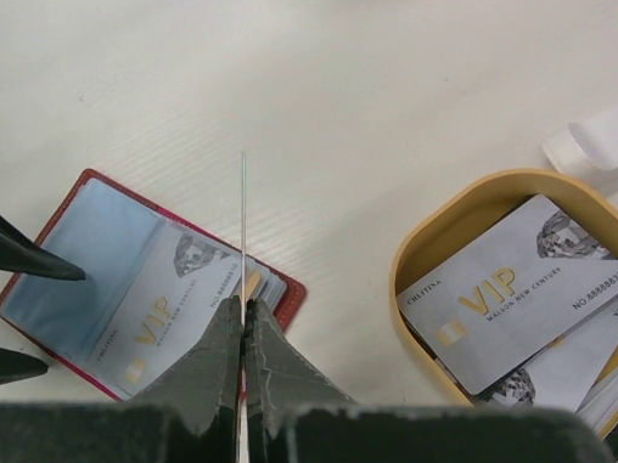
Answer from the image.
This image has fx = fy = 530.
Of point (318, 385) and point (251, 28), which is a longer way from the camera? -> Point (251, 28).
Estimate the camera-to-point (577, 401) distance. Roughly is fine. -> 0.23 m or so.
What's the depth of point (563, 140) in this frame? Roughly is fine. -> Point (563, 140) sits about 0.26 m away.
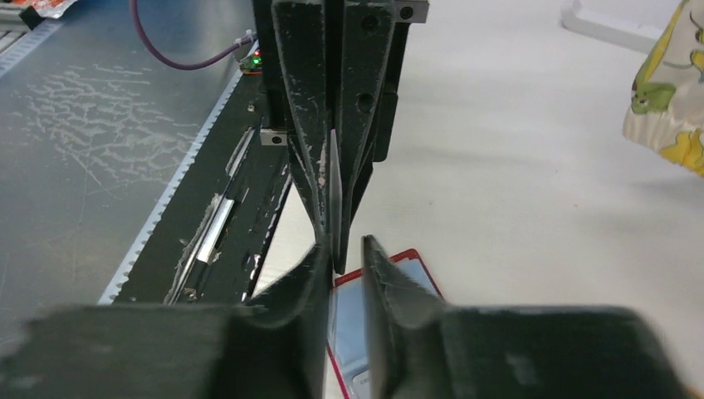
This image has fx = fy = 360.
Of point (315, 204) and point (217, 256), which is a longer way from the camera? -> Point (217, 256).
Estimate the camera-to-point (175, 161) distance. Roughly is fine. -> 0.40 m or so.
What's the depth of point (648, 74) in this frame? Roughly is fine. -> Point (648, 74) sits about 0.24 m away.
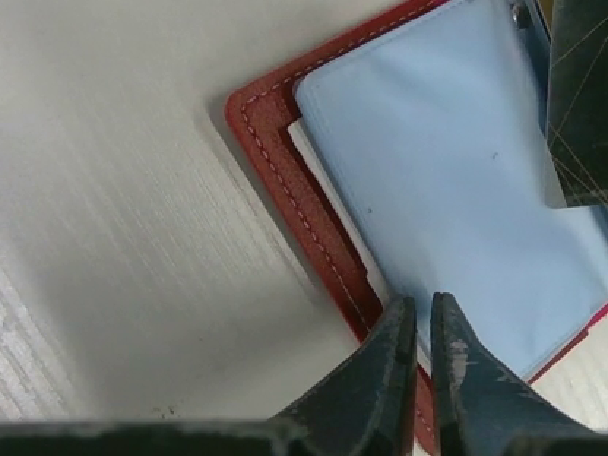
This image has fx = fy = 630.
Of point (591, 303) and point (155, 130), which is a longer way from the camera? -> Point (591, 303).
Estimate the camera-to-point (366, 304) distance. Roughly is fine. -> 0.15 m or so.
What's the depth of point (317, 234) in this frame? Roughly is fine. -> Point (317, 234) sits about 0.14 m away.
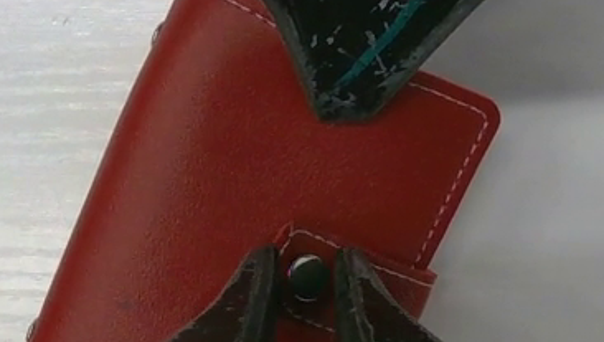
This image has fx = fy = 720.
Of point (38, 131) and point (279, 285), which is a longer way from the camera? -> Point (38, 131).
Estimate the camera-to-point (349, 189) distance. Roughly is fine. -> 0.15 m or so.
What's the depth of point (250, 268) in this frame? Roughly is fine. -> Point (250, 268) sits about 0.13 m away.
